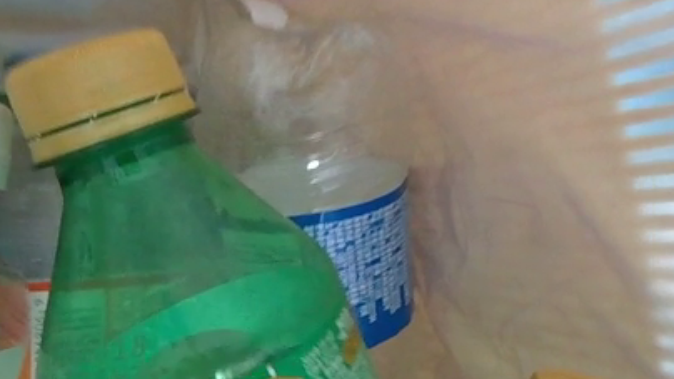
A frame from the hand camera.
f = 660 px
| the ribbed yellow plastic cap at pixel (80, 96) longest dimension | 1.2 in |
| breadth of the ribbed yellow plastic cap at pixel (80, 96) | 0.7 in |
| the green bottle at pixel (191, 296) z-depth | 4.9 in |
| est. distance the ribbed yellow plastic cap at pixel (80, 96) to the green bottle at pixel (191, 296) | 1.7 in |
